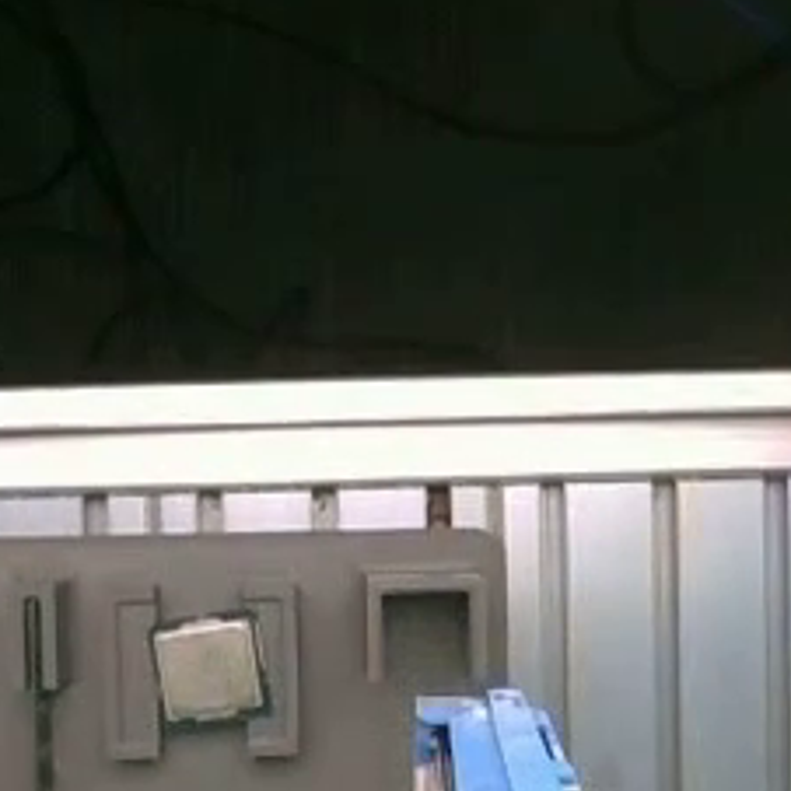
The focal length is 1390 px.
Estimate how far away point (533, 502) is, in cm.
48.5
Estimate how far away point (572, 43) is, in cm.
130.3
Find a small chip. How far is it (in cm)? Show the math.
Position in the image: (208, 659)
Endpoints: (157, 678), (261, 663)
Span in pixels = √((261 - 157)² + (678 - 663)²) = 105 px
Physical span ≈ 3.5 cm
Distance from the camera = focal length × physical span / span in pixels = 1390 × 3.5 / 105 = 46.3 cm
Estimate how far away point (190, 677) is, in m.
0.463
